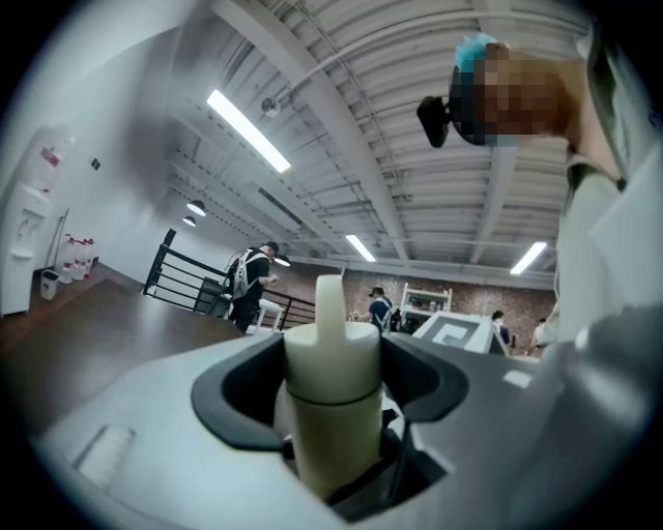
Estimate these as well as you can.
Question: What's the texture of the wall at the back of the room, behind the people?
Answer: It has a brick pattern.

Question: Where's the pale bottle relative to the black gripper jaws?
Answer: Between the jaws

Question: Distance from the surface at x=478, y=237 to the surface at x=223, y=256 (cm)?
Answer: It's about 658 cm.

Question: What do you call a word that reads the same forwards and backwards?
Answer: A palindrome

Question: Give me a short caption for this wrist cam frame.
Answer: Gripper holding a pale bottle indoors

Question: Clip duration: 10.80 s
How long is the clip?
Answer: The clip is 10.80 s long.

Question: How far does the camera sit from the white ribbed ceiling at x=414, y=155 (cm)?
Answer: The camera is 145 cm from the white ribbed ceiling at x=414, y=155.

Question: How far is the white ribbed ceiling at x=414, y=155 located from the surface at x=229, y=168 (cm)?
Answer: The distance is about 323 cm.

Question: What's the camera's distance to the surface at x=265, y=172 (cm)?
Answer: I'd estimate 234 cm.

